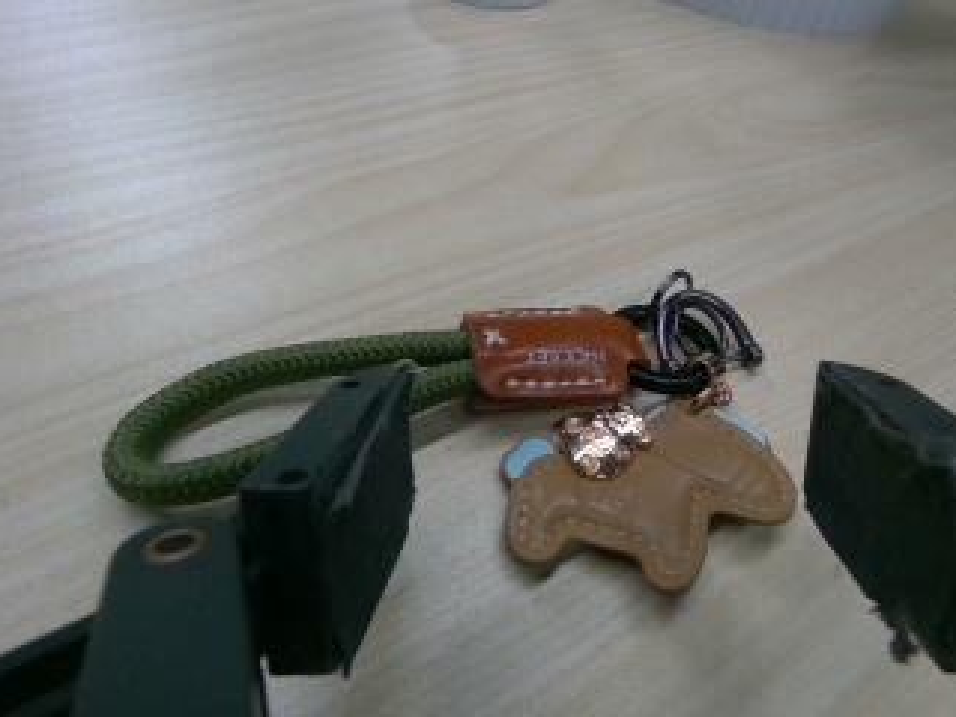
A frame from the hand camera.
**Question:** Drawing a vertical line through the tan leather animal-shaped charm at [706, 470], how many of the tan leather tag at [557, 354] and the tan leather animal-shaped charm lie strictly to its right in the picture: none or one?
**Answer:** none

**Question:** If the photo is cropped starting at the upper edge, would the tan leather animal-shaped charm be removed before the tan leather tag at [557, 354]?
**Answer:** no

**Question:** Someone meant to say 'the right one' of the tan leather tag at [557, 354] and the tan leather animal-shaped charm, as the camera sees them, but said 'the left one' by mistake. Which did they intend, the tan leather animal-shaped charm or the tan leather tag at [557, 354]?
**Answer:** the tan leather animal-shaped charm

